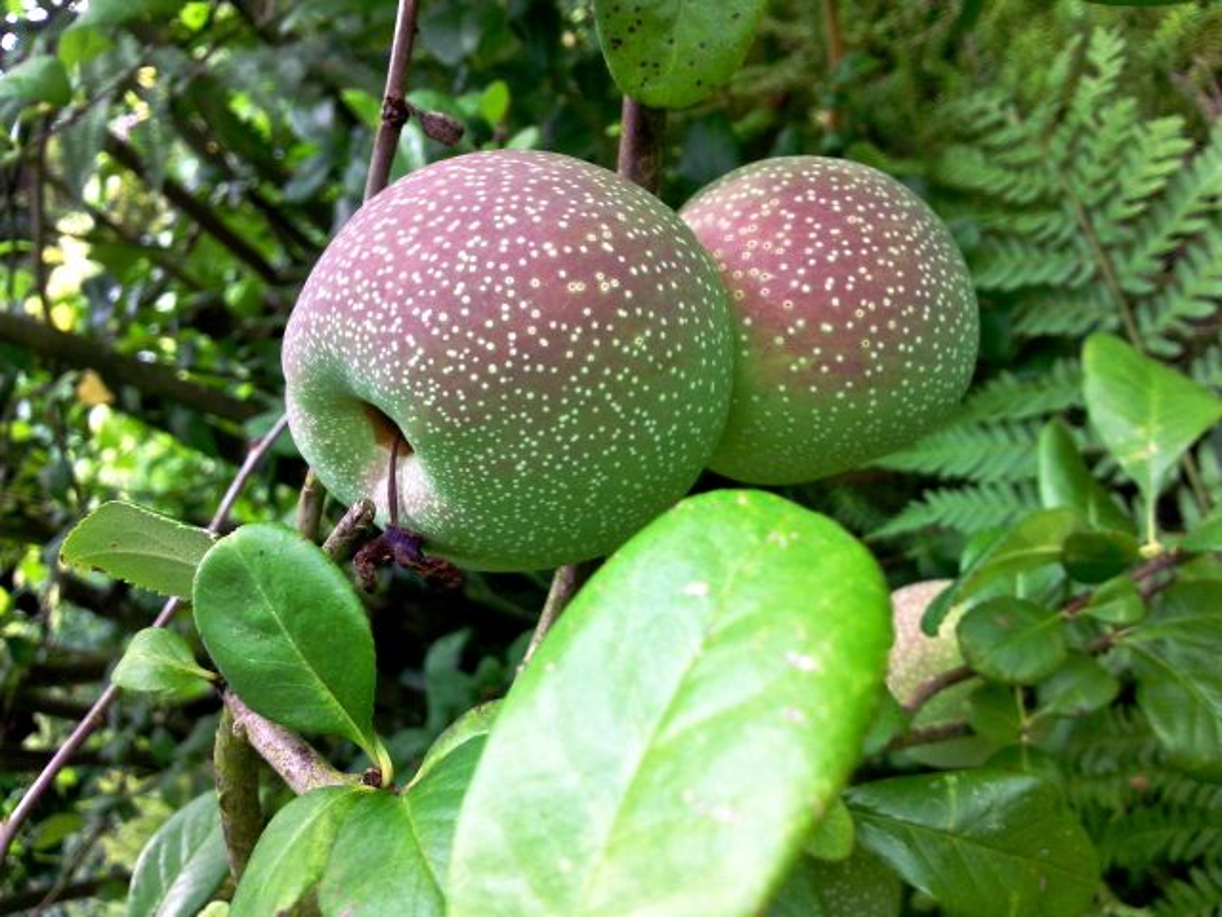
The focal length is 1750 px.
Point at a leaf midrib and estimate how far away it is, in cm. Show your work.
Location: (304, 660)
Opposite edges: (239, 553), (371, 755)
Size in pixels = √((371 - 239)² + (755 - 553)²) = 241 px
True size ≈ 3.3 cm
Distance = focal length · true size / size in pixels = 1750 · 3.3 / 241 = 24.0 cm
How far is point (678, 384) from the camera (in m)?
0.239
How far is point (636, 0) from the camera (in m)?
0.254
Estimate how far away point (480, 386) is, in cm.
22.8
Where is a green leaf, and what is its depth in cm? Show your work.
Location: (289, 633)
Opposite edges: (224, 539), (380, 763)
Size in pixels = √((380 - 224)² + (763 - 539)²) = 273 px
True size ≈ 3.6 cm
Distance = focal length · true size / size in pixels = 1750 · 3.6 / 273 = 23.1 cm
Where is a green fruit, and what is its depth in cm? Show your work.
Location: (512, 358)
Opposite edges: (283, 354), (730, 362)
Size in pixels = √((730 - 283)² + (362 - 354)²) = 447 px
True size ≈ 6.0 cm
Distance = focal length · true size / size in pixels = 1750 · 6.0 / 447 = 23.5 cm
